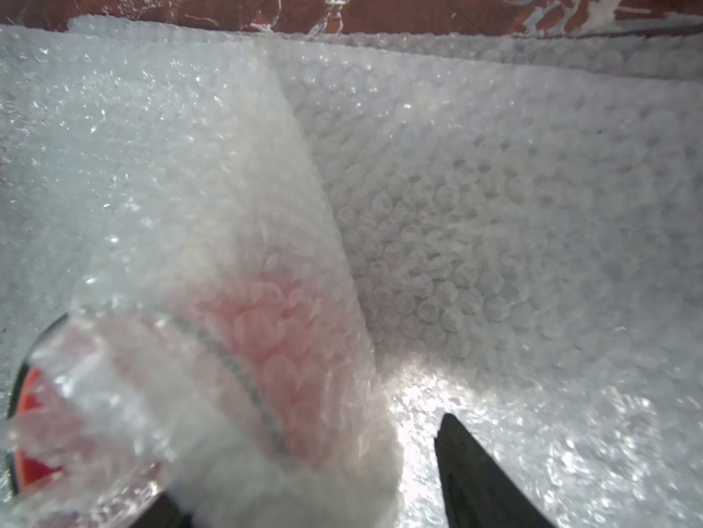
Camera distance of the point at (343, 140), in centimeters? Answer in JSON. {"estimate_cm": 14.0}
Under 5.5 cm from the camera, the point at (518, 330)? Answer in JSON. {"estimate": false}
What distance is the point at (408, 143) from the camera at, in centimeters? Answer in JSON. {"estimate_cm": 13.4}
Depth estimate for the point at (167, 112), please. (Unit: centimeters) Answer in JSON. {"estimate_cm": 15.3}
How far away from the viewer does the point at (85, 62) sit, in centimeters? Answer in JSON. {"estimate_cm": 16.2}
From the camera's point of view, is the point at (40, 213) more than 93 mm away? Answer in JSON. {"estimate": true}
